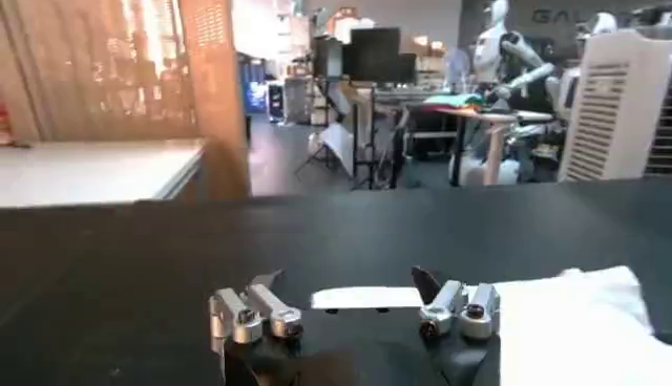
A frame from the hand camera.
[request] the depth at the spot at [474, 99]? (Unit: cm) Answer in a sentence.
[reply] I'd say 194 centimeters.
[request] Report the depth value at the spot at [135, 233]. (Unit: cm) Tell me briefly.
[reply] About 49 centimeters.
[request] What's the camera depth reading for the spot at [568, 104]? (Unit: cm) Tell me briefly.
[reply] About 188 centimeters.
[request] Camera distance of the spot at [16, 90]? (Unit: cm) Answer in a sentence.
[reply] It's roughly 114 centimeters from the lens.
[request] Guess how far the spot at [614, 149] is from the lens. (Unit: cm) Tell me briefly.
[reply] Around 129 centimeters.
